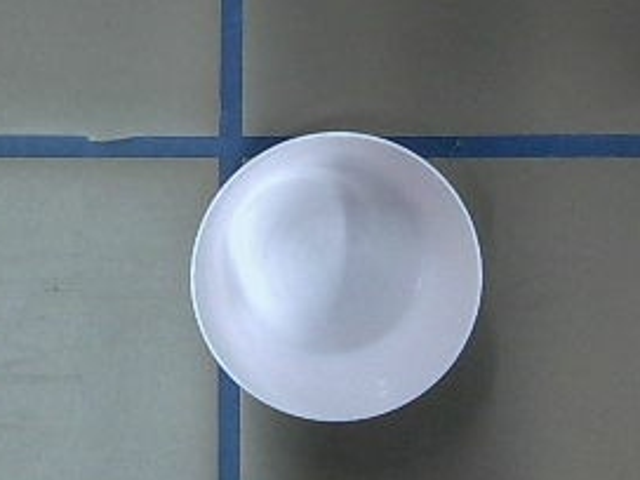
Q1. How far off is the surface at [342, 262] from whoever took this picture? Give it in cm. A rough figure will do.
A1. The camera is 50 cm from the surface at [342, 262].

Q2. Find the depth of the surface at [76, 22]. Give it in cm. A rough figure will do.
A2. About 47 cm.

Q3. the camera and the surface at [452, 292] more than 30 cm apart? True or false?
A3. True

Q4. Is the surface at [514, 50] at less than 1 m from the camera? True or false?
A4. True

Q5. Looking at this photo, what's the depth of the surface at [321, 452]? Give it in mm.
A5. Somewhere near 510 mm.

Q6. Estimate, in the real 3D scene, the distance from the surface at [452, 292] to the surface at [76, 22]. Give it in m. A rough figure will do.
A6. It's about 0.20 m.

